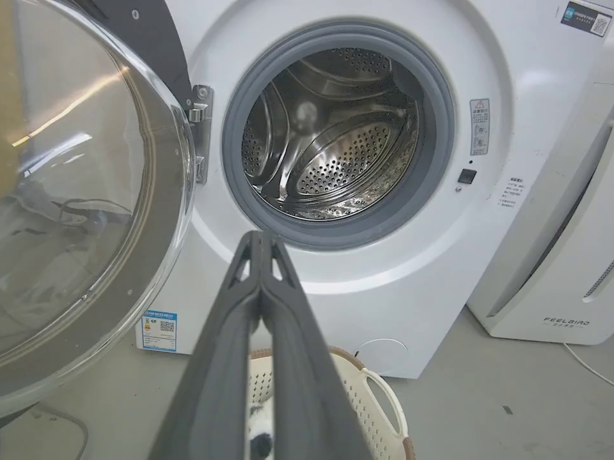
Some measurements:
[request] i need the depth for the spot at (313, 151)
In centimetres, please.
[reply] 83.3 centimeters
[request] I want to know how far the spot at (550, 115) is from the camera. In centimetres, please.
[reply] 45.1 centimeters
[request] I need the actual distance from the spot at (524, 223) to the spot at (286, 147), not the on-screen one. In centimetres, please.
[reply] 64.7 centimeters
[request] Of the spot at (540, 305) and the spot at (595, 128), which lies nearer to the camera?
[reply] The spot at (595, 128)
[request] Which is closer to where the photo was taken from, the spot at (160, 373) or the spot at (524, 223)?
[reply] The spot at (160, 373)
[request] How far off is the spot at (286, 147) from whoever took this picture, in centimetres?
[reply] 82.5 centimeters
